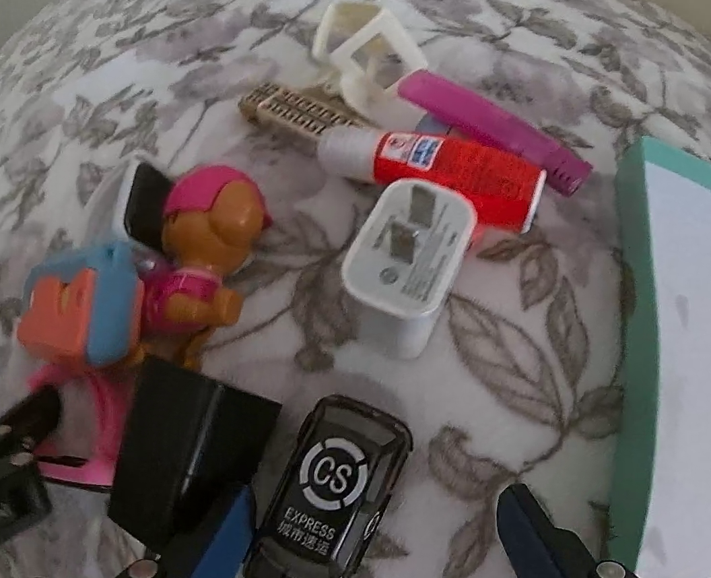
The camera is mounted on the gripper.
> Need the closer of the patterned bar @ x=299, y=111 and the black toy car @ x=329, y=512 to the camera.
The black toy car.
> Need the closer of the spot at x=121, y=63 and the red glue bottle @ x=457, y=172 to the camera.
The red glue bottle @ x=457, y=172.
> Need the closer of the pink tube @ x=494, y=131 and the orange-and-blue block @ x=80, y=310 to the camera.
The orange-and-blue block.
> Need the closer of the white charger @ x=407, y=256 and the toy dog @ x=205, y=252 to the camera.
The white charger.
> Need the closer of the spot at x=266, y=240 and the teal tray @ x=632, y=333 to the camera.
The teal tray @ x=632, y=333.
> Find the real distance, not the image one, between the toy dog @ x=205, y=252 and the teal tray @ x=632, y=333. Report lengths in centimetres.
Around 15.1 cm.
